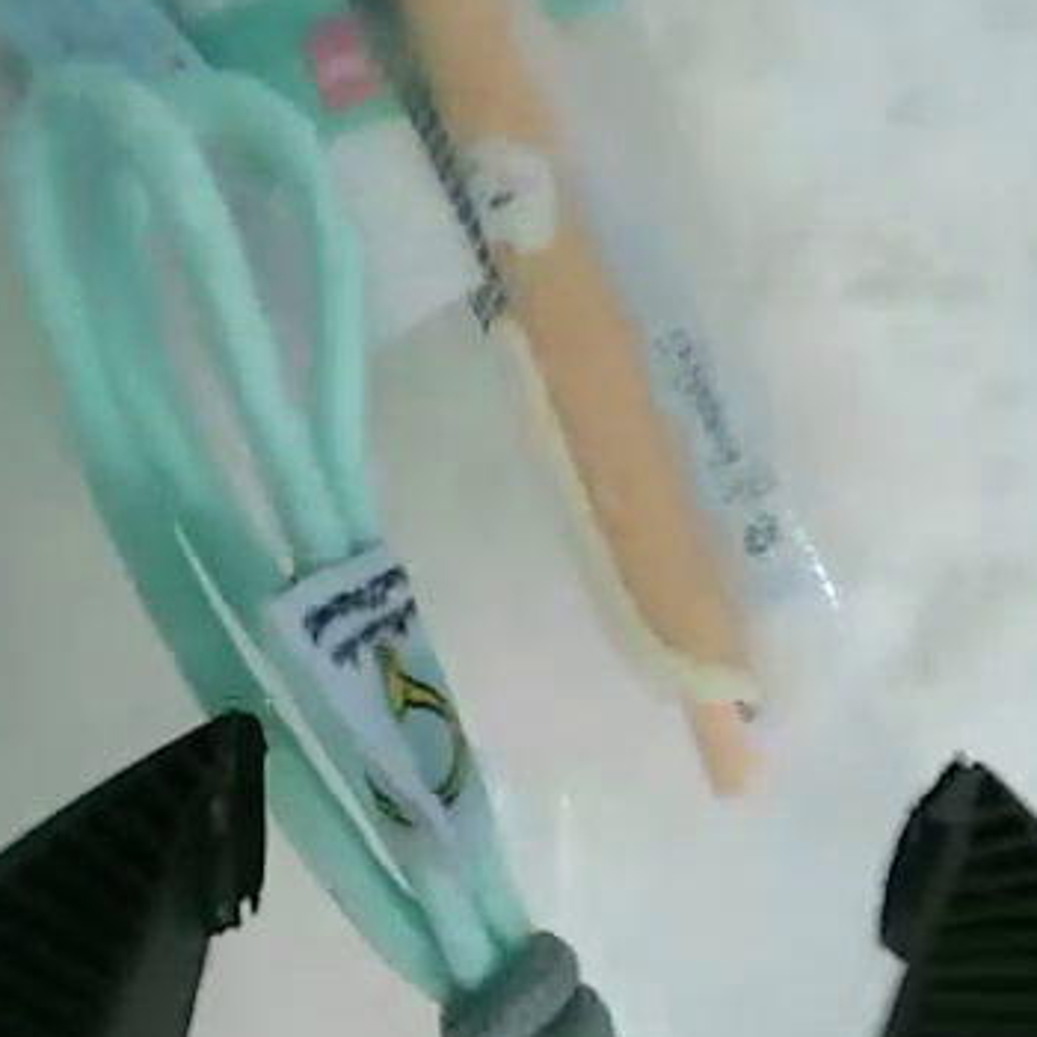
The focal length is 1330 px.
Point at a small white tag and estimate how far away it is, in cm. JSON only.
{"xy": [348, 623], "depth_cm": 12.8}
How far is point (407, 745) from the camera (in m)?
0.13
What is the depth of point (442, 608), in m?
0.23
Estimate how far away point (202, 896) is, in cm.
12.1
